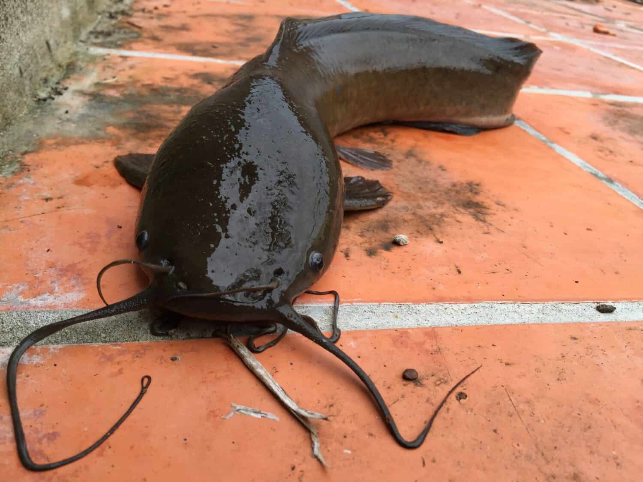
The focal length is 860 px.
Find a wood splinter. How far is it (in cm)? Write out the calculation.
Position in the image: (279, 394)
Edges: (229, 335), (326, 466)
Span in pixels = sqrt((326 - 229)^2 + (466 - 335)^2) = 163 px
Real span ≈ 4.8 cm
Depth = focal length * real span / span in pixels = 860 * 4.8 / 163 = 25.3 cm
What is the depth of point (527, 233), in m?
0.335
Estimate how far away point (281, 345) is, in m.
0.268
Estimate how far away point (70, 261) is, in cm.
28.9
